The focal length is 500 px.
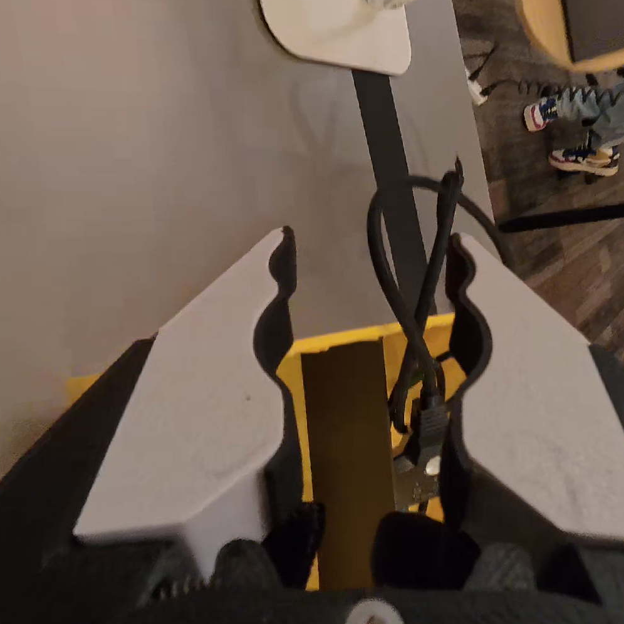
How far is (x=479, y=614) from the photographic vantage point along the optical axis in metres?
0.051

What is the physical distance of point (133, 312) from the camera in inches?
11.05

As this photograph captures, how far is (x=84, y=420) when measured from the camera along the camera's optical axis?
0.082 meters

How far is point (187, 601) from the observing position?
56mm

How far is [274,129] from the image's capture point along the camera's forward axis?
0.342 m

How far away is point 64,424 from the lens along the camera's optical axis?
8.2cm

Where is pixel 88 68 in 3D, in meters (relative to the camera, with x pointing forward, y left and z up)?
(0.266, 0.111, 0.125)

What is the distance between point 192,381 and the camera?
87mm

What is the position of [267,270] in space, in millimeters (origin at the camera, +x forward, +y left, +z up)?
(115, 9, 10)

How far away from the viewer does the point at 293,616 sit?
0.053m

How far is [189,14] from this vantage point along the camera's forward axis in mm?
302

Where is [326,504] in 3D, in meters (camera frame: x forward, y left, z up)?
(0.344, -0.013, -0.127)
